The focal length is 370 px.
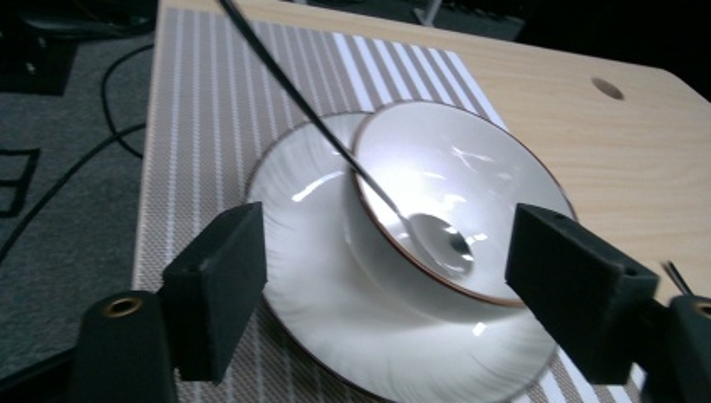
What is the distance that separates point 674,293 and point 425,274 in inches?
10.68

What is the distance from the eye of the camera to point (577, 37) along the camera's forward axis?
1.51 m

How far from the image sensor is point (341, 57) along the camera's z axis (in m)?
0.34

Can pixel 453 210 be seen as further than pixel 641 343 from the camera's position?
Yes

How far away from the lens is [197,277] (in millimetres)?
64

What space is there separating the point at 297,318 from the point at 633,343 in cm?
12.8

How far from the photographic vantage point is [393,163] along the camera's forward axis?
0.18m

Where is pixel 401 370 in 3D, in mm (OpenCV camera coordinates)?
(21, 76, 164)

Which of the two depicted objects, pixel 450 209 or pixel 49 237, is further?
pixel 49 237

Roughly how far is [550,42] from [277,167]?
1760mm

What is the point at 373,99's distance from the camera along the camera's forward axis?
317mm

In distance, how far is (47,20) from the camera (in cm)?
116.6

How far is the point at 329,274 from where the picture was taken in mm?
189

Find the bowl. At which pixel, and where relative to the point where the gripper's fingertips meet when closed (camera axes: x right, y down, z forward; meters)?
[456, 202], offset (0.046, -0.007, 0.085)

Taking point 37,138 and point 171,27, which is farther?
point 37,138

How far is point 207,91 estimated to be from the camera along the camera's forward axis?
26.5cm

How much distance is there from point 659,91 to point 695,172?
0.679 ft

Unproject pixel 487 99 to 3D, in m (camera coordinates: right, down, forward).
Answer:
(0.137, -0.106, 0.379)
